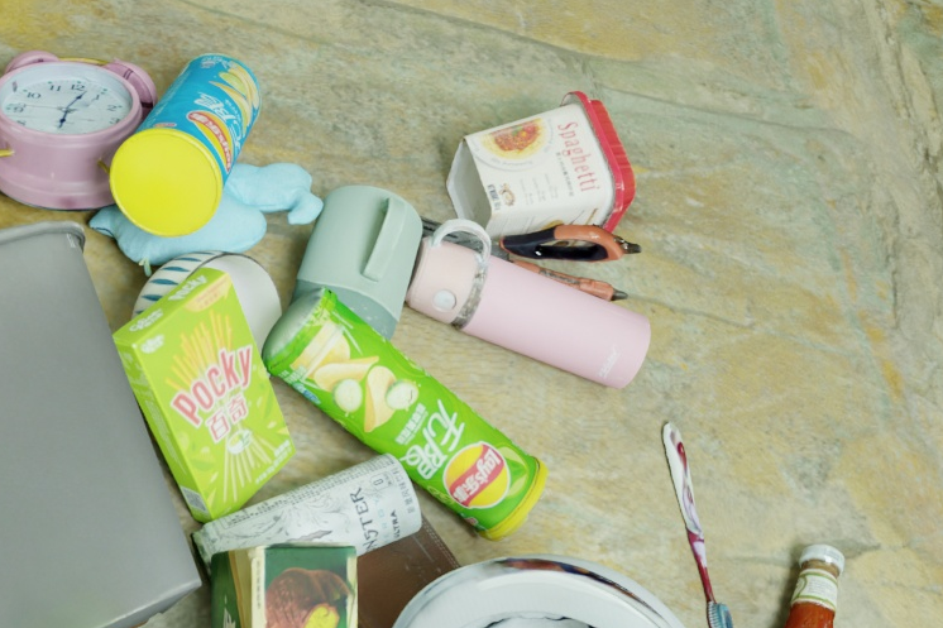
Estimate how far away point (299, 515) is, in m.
0.744
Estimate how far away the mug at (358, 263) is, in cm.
86.2
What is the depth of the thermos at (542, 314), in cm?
92.5
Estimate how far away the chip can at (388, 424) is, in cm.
82.0
